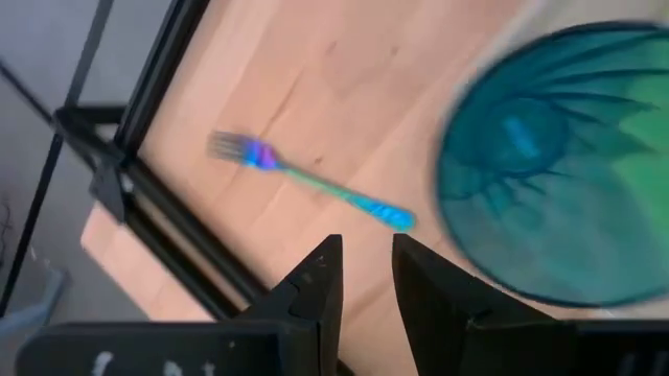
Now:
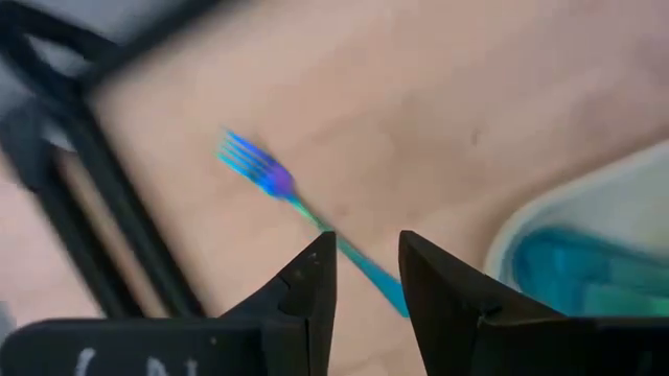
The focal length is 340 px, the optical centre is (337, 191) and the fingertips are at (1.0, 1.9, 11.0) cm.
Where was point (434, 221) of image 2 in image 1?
[391, 141]
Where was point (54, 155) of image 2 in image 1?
[131, 196]
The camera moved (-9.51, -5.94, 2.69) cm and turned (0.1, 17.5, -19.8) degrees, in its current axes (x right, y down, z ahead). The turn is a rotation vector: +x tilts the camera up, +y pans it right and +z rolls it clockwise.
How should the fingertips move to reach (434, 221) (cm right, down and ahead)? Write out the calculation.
Match in image 1: (391, 141)
Lens distortion: small
With the camera's turn undone = (391, 141) rotated by (-0.1, -17.5, 19.8) degrees = (302, 145)
Parallax in x = 302 - 434 = -132 px
Pixels from centre = 302 - 337 = -35 px
Depth = (focal length * move right - pixels from centre * move ahead) / parallax = (340 * (-9.51) - (-35) * 2.69) / (-132) = (-3233.4 - (-94.15)) / (-132) = -3139.25 / (-132) = 23.8 cm
Right of the camera = (x - centre x) * depth / focal length = (434 - 337) * 23.8 / 340 = 6.8 cm
Down from the camera = (y - centre y) * depth / focal length = (221 - 191) * 23.8 / 340 = 2.1 cm
From the fingertips = (right, down, depth) - fingertips = (6.8, 2.1, 23.8) - (1.0, 1.9, 11.0) = (5.8, 0.2, 12.8) cm
If I closed now, would that point be between the fingertips? no
